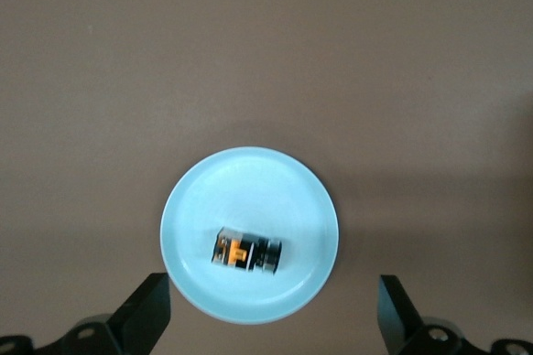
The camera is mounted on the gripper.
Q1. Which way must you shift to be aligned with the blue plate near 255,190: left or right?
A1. left

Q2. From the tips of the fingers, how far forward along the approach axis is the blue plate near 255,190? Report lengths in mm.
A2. 221

